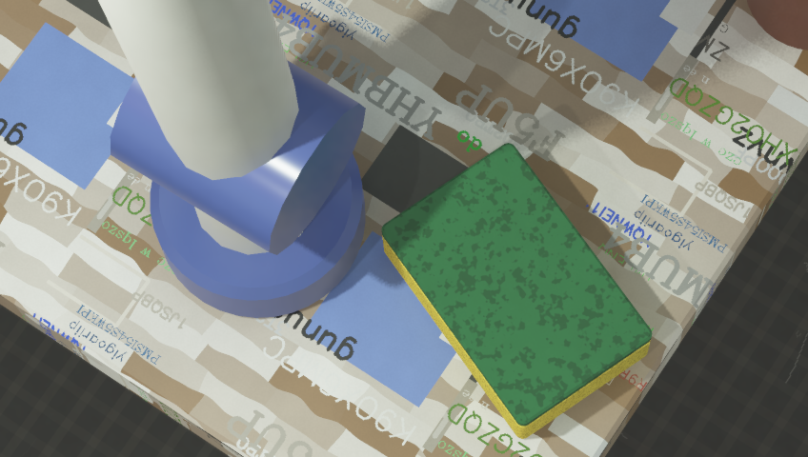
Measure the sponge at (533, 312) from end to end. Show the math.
True size ≈ 9.9 cm
Opposite edges: (442, 185), (590, 392)
Size in the image = √((590 - 442)² + (392 - 185)²) = 254 px
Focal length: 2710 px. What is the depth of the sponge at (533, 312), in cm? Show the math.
Depth = focal length × true size / size in the image = 2710 × 9.9 / 254 = 105.6 cm
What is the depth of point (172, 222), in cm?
105.2
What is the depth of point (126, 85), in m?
1.106
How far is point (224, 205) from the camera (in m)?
0.958
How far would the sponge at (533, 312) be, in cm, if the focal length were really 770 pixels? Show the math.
Depth = focal length × true size / size in the image = 770 × 9.9 / 254 = 30.0 cm
